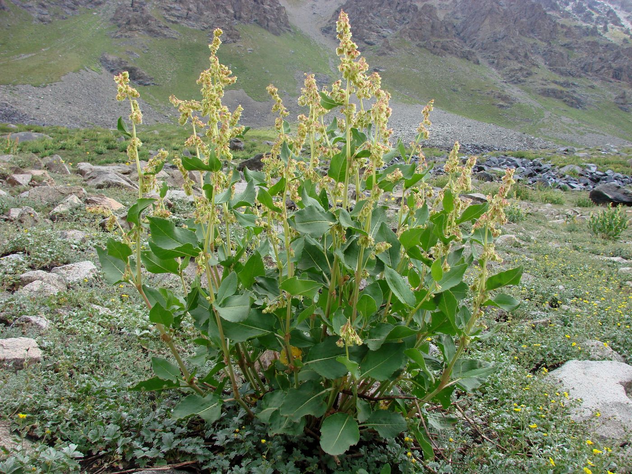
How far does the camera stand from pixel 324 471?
1890 mm

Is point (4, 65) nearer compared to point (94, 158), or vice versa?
point (94, 158)

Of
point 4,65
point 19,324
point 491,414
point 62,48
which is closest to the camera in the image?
point 491,414

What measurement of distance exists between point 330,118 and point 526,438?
40920 mm

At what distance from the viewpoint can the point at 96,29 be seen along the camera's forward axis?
244 ft

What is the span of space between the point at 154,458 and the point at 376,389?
1.21 meters

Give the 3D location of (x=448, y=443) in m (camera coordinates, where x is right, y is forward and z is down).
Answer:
(0.77, 2.20, 1.19)

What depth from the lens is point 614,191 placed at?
1420 centimetres

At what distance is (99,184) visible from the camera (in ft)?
29.0

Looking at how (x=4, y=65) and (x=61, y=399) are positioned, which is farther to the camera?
(x=4, y=65)

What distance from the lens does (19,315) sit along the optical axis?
320 centimetres

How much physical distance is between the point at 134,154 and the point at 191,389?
1432 mm

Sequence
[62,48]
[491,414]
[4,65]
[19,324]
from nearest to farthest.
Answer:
[491,414] < [19,324] < [4,65] < [62,48]

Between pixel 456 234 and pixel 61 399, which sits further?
pixel 61 399

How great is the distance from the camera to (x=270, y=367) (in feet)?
7.07

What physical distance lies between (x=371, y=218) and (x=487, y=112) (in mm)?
82694

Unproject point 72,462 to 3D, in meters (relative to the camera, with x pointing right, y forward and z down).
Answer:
(-1.14, 1.79, 1.05)

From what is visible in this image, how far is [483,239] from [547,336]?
9.73 ft

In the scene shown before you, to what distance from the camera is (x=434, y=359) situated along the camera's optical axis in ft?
6.68

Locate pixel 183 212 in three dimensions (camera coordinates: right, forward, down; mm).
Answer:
(-2499, 7230, -466)

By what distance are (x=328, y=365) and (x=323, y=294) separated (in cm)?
35

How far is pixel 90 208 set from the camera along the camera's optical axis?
1.72m

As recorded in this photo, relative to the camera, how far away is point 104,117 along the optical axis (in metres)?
45.2
